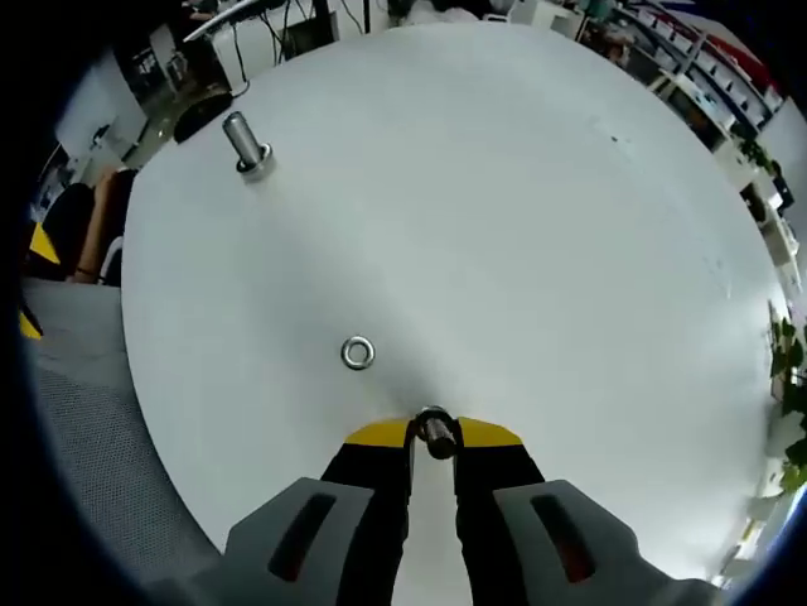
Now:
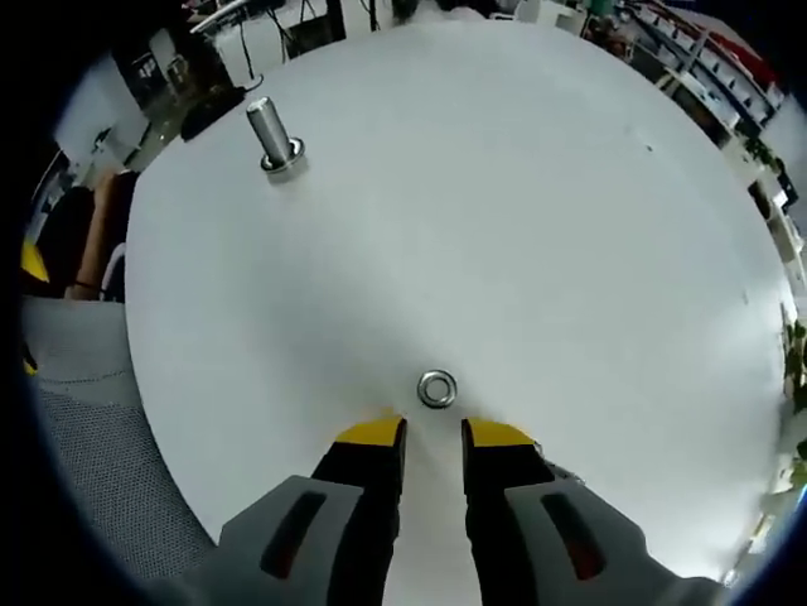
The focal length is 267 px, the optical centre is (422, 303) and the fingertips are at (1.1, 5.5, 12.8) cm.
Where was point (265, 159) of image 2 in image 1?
[240, 162]
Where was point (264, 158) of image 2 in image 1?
[239, 161]
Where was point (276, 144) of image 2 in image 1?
[248, 149]
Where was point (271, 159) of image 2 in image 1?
[245, 162]
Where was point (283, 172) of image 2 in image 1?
[255, 173]
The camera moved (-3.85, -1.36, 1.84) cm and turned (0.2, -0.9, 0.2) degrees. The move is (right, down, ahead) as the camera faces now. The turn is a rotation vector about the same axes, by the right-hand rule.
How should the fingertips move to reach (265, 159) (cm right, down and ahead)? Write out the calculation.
In image 1: (240, 162)
Lens distortion: too large to triangulate
Depth by eye ≈ 15.5 cm
Right of the camera ≈ -11.9 cm
Down from the camera ≈ -10.9 cm
Offset = (right, down, depth) − fingertips = (-11.9, -10.9, 15.5) − (1.1, 5.5, 12.8) = (-13.0, -16.4, 2.7) cm
Between the fingers? no
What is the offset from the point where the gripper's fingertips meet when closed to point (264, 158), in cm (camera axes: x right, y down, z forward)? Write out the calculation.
In image 1: (239, 161)
Lens distortion: too large to triangulate
Depth by eye ≈ 15.6 cm
Right of the camera ≈ -12.1 cm
Down from the camera ≈ -11.1 cm
Offset = (right, down, depth) − fingertips = (-12.1, -11.1, 15.6) − (1.1, 5.5, 12.8) = (-13.2, -16.6, 2.8) cm
Between the fingers? no
